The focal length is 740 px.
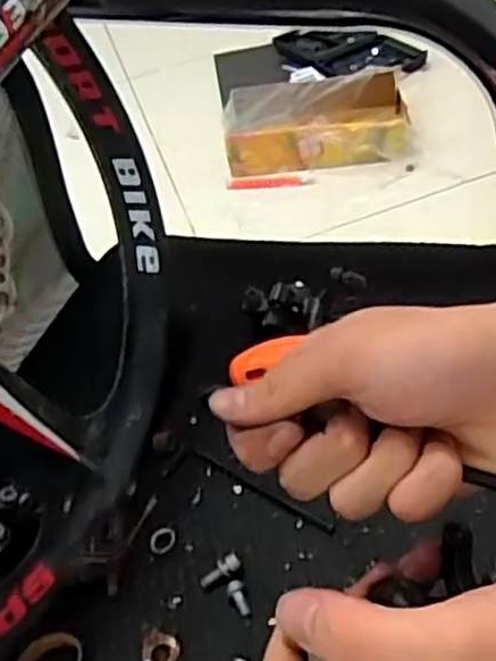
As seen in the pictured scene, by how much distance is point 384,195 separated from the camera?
1343mm

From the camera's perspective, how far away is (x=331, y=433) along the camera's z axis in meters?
0.26

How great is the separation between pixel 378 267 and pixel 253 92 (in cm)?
106.4

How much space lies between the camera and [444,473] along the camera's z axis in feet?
0.81

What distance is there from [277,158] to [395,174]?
8.83 inches

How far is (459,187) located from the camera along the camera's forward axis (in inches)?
51.68

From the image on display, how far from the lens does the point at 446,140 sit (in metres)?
1.48

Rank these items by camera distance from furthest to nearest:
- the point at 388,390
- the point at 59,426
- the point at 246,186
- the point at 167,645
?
the point at 246,186 → the point at 59,426 → the point at 167,645 → the point at 388,390

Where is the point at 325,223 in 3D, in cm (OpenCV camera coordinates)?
(14.6, -19.8, 134.8)

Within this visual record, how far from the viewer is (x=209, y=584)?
1.291ft

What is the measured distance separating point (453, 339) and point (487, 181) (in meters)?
1.15

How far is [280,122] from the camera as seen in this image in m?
1.44

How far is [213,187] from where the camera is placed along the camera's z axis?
1.42m

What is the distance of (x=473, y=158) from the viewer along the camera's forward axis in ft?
4.83

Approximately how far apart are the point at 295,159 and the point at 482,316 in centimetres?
117.7

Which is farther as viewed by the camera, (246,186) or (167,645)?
(246,186)

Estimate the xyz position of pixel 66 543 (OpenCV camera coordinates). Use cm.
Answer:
(-9.7, 11.6, 42.9)

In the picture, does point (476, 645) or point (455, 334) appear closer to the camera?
point (476, 645)

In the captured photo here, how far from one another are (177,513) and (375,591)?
0.19 meters

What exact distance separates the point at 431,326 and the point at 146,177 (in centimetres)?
28.5

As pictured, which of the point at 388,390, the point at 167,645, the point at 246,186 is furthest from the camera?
the point at 246,186

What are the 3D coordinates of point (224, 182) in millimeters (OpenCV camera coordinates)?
(-40, -287, 1433)
